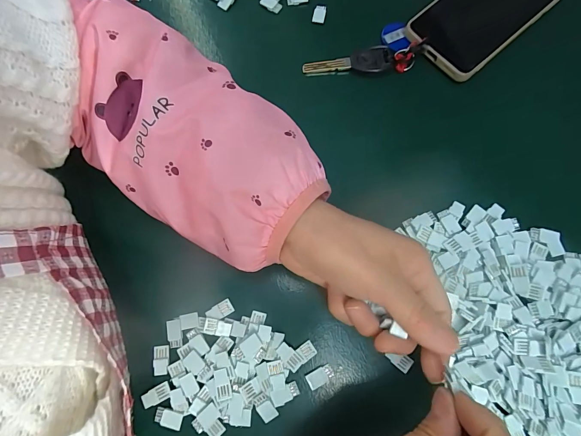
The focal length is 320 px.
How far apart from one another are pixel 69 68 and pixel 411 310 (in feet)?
0.825

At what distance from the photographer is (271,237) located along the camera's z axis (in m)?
0.199

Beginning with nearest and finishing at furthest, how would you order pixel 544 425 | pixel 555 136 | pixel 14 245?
pixel 14 245 → pixel 544 425 → pixel 555 136

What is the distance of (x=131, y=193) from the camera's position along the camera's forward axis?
0.782ft

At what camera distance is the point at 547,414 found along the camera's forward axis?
223 mm

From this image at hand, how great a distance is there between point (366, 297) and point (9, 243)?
19.5 centimetres

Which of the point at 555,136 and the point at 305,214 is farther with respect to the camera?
the point at 555,136

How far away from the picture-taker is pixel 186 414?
0.239 meters

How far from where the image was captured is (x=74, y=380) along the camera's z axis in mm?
203

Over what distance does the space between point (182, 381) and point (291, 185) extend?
0.174 metres

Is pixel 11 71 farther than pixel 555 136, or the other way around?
pixel 555 136

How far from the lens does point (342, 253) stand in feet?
0.600

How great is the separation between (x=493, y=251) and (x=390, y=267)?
128mm

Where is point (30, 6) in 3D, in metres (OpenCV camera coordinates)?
(-0.156, -0.127, 0.193)

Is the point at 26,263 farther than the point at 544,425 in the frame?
No

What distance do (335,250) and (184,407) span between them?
6.71 inches

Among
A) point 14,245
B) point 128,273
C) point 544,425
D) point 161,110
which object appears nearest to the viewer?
point 14,245

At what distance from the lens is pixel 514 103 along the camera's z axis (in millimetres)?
509

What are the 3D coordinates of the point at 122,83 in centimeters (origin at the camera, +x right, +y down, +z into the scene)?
(-11.2, -9.0, 21.6)

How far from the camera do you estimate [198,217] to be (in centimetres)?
20.8

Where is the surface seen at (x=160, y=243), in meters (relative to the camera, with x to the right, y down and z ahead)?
(-0.126, 0.025, 0.313)

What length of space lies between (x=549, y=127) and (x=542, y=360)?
443mm

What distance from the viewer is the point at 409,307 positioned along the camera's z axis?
0.182m
